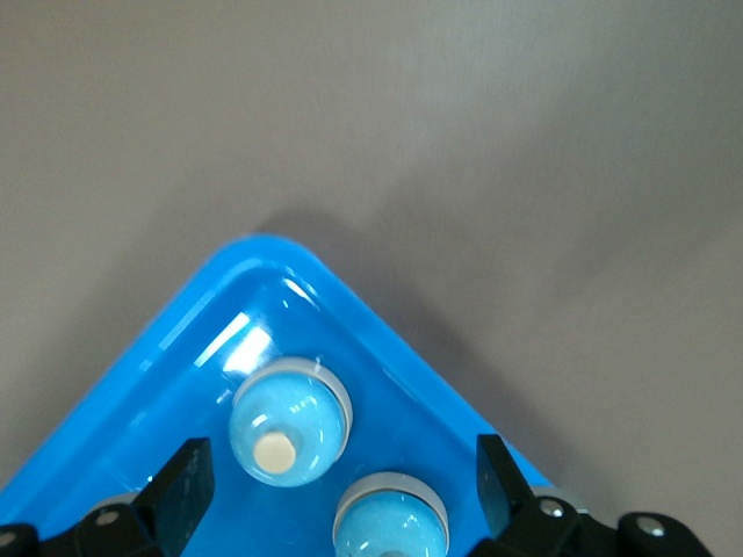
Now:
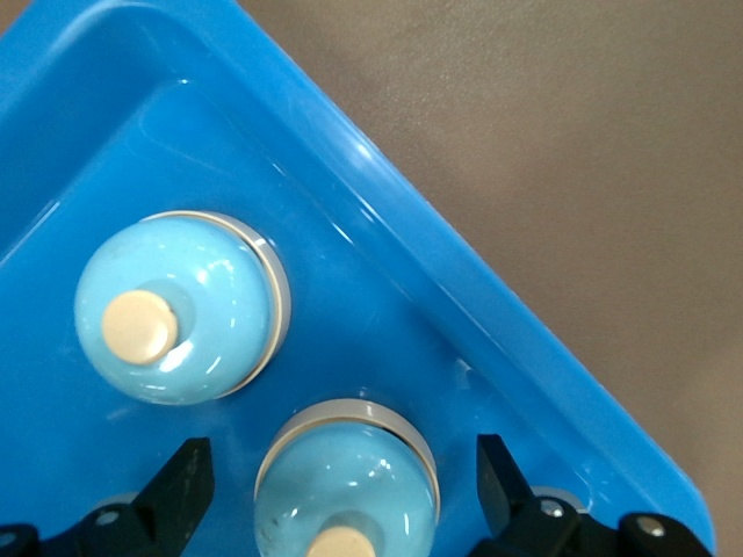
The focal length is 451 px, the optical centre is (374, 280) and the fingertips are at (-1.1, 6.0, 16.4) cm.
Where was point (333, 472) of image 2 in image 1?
[382, 525]
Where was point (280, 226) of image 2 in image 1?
[343, 363]
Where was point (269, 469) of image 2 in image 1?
[343, 521]
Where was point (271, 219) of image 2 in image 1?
[336, 359]
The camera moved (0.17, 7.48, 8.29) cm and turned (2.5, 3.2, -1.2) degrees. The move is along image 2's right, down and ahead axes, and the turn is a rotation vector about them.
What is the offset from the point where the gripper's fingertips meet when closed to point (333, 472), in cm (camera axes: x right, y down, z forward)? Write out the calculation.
In image 1: (382, 525)
Lens distortion: small
Without the rotation = (382, 525) rotated by (-2.5, -3.2, 1.2) degrees = (351, 551)
Disparity in y = 551 - 472 = 79 px
Pixels from centre = 551 - 280 = 271 px
Depth = (focal length × move down - pixels from centre × move ahead) / disparity = (451 × 7.48 - 271 × 8.29) / 79 = (3373.48 - 2246.59) / 79 = 1126.89 / 79 = 14.3 cm
Right of the camera = (x - centre x) × depth / focal length = (333 - 374) × 14.3 / 451 = -1.3 cm
Down from the camera = (y - centre y) × depth / focal length = (472 - 280) × 14.3 / 451 = 6.1 cm
Offset = (right, down, depth) - fingertips = (-1.3, 6.1, 14.3) - (-1.1, 6.0, 16.4) = (-0.2, 0.1, -2.1) cm
If I closed now, would that point be between the fingertips? yes
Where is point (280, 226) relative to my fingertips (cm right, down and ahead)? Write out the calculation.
In image 1: (343, 363)
Lens distortion: small
Without the rotation = (343, 363) rotated by (-2.5, -3.2, 1.2) degrees = (315, 383)
Disparity in y = 383 - 226 = 157 px
Pixels from centre = 383 - 280 = 103 px
Depth = (focal length × move down - pixels from centre × move ahead) / disparity = (451 × 7.48 - 103 × 8.29) / 157 = (3373.48 - 853.87) / 157 = 2519.61 / 157 = 16.0 cm
Right of the camera = (x - centre x) × depth / focal length = (280 - 374) × 16.0 / 451 = -3.3 cm
Down from the camera = (y - centre y) × depth / focal length = (226 - 280) × 16.0 / 451 = -1.9 cm
Offset = (right, down, depth) - fingertips = (-3.3, -1.9, 16.0) - (-1.1, 6.0, 16.4) = (-2.2, -7.9, -0.4) cm
If I closed now, would that point be between the fingertips? no
